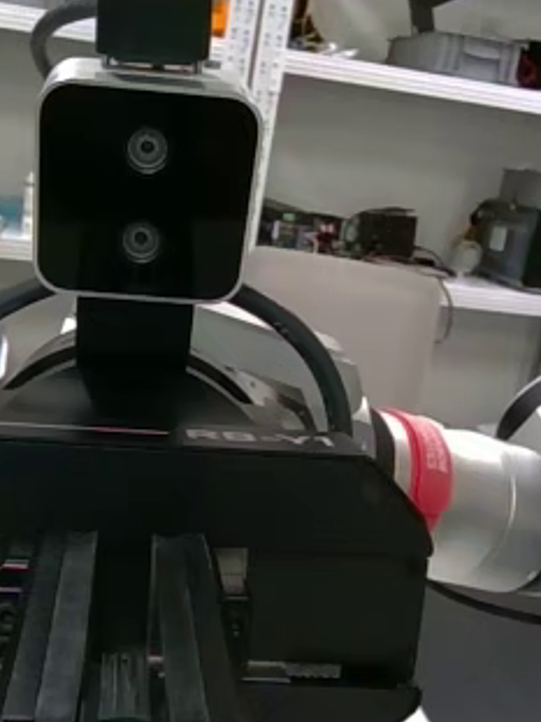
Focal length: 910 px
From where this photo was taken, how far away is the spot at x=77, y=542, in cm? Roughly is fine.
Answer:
Approximately 16 centimeters.
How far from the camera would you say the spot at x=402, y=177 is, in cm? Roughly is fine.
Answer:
Approximately 305 centimeters.
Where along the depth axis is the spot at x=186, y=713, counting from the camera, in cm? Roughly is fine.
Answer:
Approximately 11 centimeters.
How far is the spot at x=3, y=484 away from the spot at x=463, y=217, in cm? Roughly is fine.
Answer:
Approximately 309 centimeters.
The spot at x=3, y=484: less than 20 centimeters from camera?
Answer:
Yes.
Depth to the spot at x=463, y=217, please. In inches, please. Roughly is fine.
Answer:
Approximately 124 inches.
